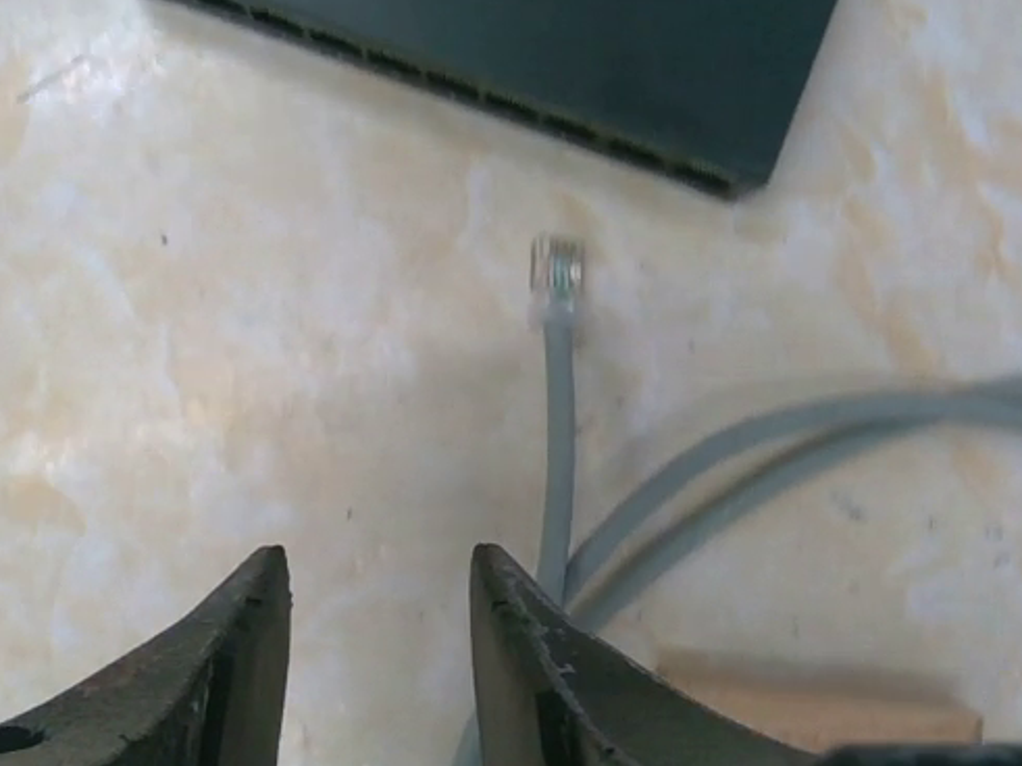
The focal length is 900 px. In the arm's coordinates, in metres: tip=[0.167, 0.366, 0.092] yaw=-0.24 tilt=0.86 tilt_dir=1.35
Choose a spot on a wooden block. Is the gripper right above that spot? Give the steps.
Wooden block: at (816, 712)
Where the gripper would land: (389, 522)
Gap right in the picture ≈ 0.103 m
Gap up in the picture ≈ -0.044 m
Picture right, in the arm's axes = (cos(yaw), sin(yaw)) = (cos(-0.24), sin(-0.24)) = (0.971, -0.238)
Picture up, in the arm's axes = (-sin(yaw), cos(yaw)) = (0.238, 0.971)
Move = gap right · picture right + gap up · picture up = 0.103 · (0.971, -0.238) + (-0.044) · (0.238, 0.971) = (0.090, -0.067) m
New position = tip + move = (0.167, 0.366) + (0.090, -0.067) = (0.257, 0.299) m
Length of the move = √(0.090² + (-0.067)²) = 0.112 m
Lined up (within 0.02 m)? 0.112 ≥ 0.02, so no
